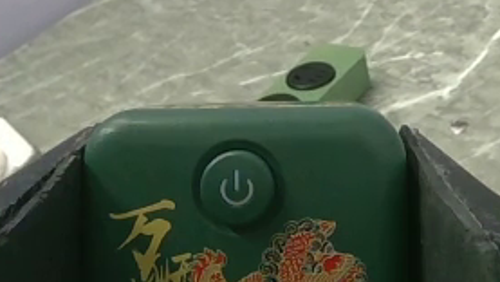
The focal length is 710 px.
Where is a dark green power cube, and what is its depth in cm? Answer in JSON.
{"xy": [248, 225], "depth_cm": 11.8}
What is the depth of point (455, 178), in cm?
11.2
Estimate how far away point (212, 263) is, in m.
0.118
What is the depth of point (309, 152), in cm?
12.0
